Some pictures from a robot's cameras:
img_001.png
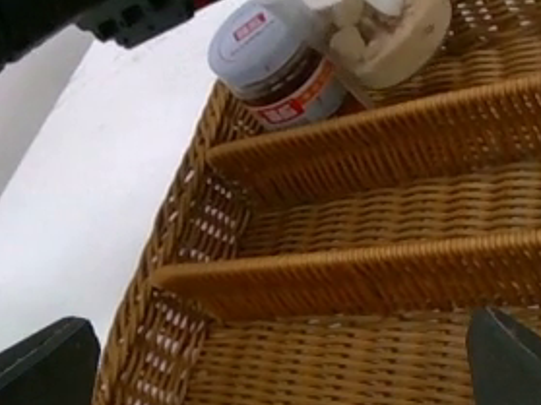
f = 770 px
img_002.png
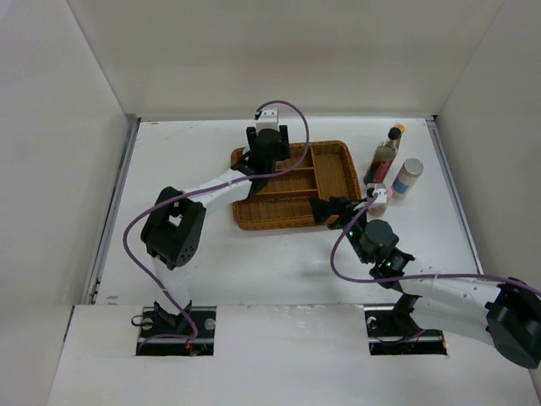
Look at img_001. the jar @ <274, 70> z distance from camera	0.41 meters
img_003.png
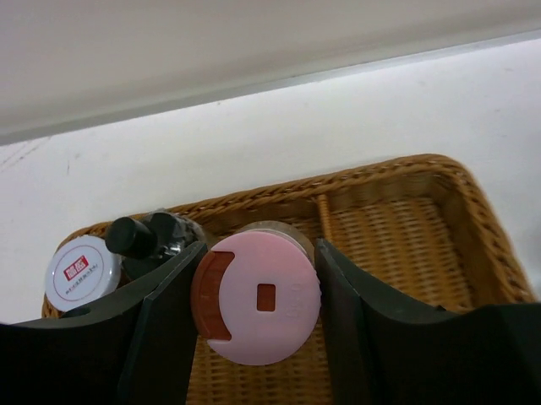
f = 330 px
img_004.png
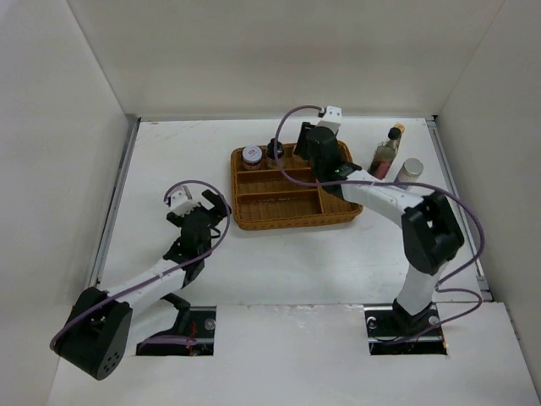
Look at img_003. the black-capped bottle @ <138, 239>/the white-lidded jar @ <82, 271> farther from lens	The white-lidded jar
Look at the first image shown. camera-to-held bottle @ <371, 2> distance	0.36 meters
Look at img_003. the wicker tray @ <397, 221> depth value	0.32 meters
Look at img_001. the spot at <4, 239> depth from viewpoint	0.72 meters
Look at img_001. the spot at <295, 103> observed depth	0.43 meters
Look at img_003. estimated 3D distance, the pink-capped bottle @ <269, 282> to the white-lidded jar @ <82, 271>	0.21 meters
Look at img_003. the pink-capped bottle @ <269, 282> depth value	0.11 meters
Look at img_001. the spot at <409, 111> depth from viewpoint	0.37 meters
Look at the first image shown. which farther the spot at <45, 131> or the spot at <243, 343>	The spot at <45, 131>
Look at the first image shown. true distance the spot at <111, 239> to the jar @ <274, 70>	0.25 meters
